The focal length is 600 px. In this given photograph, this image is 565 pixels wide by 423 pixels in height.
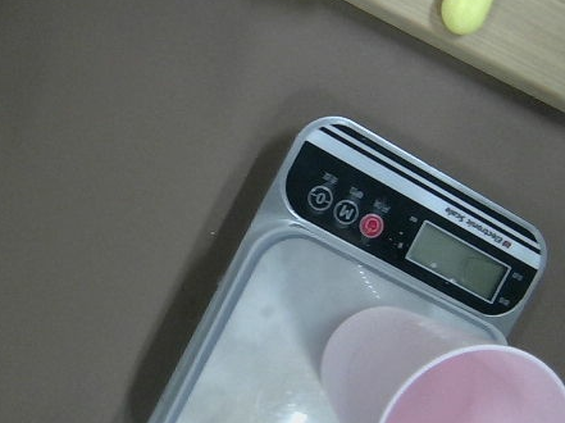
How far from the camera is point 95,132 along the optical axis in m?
0.276

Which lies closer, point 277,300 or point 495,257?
point 277,300

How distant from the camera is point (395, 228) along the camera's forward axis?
0.294 meters

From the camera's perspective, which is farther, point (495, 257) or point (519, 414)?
point (495, 257)

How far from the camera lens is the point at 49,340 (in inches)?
11.25

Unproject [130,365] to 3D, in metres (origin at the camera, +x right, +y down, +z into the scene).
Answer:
(-0.077, 0.078, 0.297)

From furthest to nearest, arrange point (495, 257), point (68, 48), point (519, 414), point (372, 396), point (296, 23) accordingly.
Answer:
1. point (495, 257)
2. point (296, 23)
3. point (68, 48)
4. point (519, 414)
5. point (372, 396)

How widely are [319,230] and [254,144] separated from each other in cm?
5.3

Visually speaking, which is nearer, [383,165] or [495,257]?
[383,165]

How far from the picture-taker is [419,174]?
0.965ft

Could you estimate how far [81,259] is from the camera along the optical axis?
0.283 metres

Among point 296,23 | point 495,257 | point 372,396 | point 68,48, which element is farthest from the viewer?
point 495,257

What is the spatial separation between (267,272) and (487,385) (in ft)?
0.329

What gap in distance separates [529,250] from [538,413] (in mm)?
112

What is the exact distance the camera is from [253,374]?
27.2 cm

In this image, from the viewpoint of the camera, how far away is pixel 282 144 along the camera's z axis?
0.973 ft

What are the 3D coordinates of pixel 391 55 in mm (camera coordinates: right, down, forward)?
(54, -77, 302)

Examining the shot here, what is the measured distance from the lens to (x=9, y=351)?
28.2cm

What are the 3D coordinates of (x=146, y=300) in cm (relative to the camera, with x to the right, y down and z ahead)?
(-6.8, 4.5, 29.4)

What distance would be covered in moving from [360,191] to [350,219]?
1.4 cm

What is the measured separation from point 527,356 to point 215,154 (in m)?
0.161

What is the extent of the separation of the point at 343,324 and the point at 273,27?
5.65 inches

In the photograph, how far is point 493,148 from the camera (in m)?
0.322
